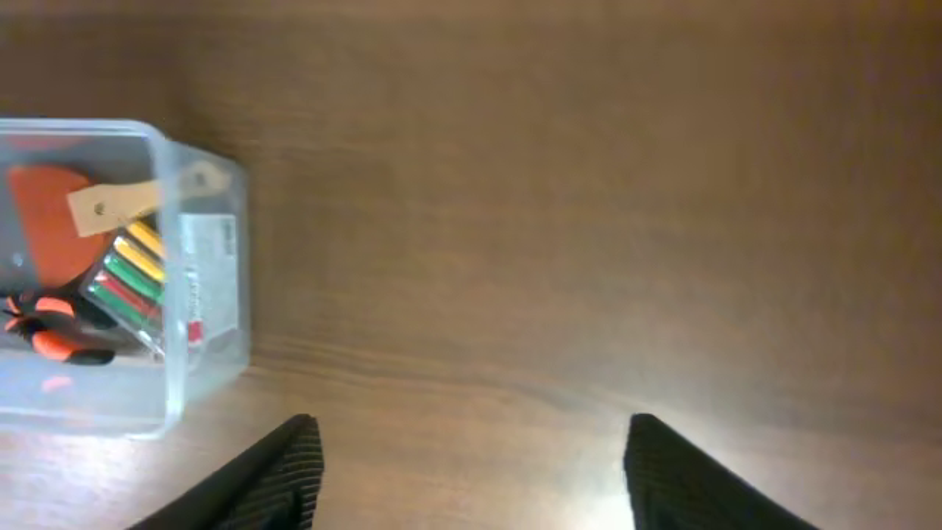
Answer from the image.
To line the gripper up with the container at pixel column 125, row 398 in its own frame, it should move 0.253 metres left and 0.165 metres down.
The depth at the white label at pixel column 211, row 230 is 0.310 metres.
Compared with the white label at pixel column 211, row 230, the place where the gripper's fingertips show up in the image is lower.
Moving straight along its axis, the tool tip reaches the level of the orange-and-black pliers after 0.251 metres.
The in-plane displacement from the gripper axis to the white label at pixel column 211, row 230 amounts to 0.168 metres left and 0.038 metres down.
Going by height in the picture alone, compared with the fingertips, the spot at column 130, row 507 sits lower.
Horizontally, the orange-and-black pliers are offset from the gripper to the left.
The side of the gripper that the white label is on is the left.
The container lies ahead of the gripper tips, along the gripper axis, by 0.203 metres.
